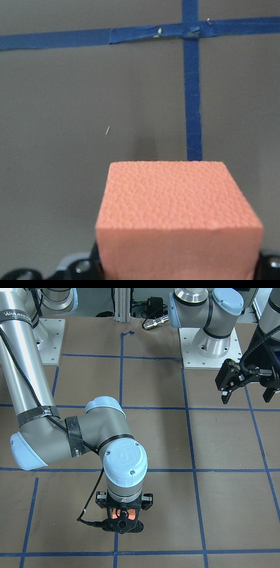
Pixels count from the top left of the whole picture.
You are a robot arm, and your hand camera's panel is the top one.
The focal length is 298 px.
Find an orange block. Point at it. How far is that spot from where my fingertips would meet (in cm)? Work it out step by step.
Where the fingertips would meet: pixel (169, 234), depth ~ 16.0 cm
Orange block: pixel (178, 209), depth ~ 12.1 cm
Ahead = object depth - fingertip depth = 12.1 - 16.0 = -3.9 cm
Right of the fingertips ~ 0.1 cm
Down from the fingertips ~ -2.4 cm
Distance = sqrt(ahead**2 + right**2 + down**2) = sqrt((-3.9)**2 + 0.1**2 + (-2.4)**2) = 4.6 cm
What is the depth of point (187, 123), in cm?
19.0
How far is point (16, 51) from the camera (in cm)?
18.5
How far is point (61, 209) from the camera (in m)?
0.198
